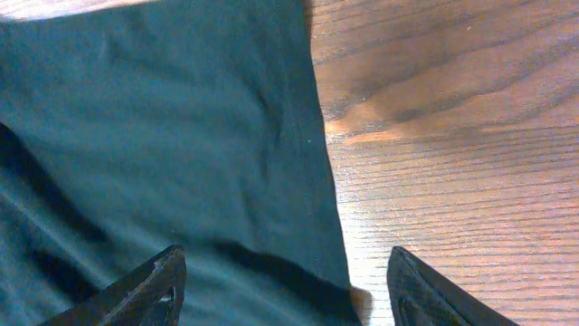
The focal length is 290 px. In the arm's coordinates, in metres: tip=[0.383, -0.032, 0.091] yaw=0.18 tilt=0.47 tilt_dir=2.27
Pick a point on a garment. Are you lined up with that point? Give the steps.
Garment: pixel (164, 153)
Going straight down, the gripper lands at: (325, 211)
Offset right in the image ~ -0.123 m
Offset up in the image ~ 0.038 m
Image right, in the arm's axes = (cos(yaw), sin(yaw)) = (cos(0.18), sin(0.18)) = (0.984, 0.179)
Image up, in the arm's axes = (-sin(yaw), cos(yaw)) = (-0.179, 0.984)
Move = offset right * image right + offset up * image up = -0.123 * (0.984, 0.179) + 0.038 * (-0.179, 0.984) = (-0.128, 0.015) m
New position = tip + move = (0.383, -0.032) + (-0.128, 0.015) = (0.255, -0.017) m
Distance to move = sqrt((-0.128)**2 + 0.015**2) = 0.129 m
Lined up (within 0.02 m)? 0.129 >= 0.02, so no
